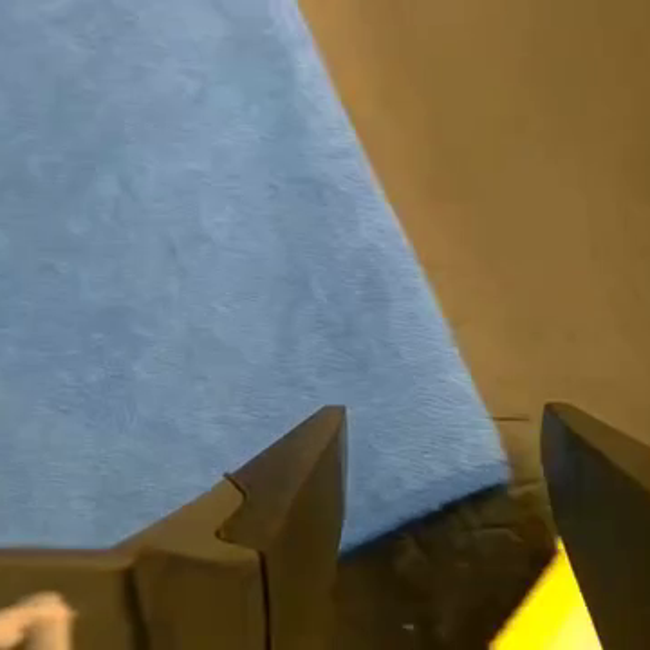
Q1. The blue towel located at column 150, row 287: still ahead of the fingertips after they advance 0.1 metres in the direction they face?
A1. no

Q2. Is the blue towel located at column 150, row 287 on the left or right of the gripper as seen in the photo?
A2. left

